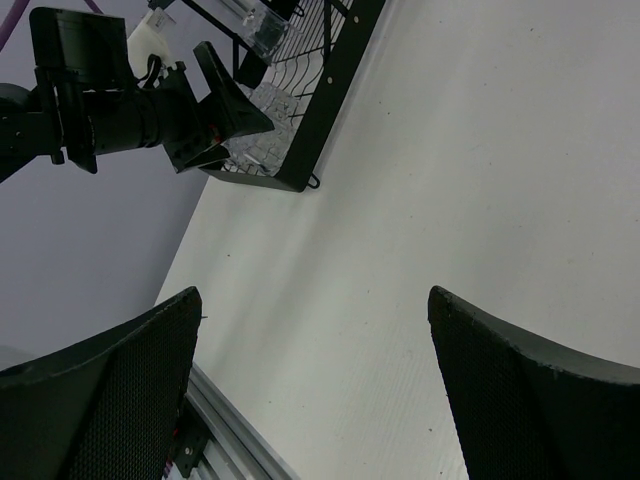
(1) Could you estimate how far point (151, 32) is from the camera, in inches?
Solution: 16
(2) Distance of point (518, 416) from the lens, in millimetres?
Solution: 82
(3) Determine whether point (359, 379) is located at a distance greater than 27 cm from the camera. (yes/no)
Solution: yes
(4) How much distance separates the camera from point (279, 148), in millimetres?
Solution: 619
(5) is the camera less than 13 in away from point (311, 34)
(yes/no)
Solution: no
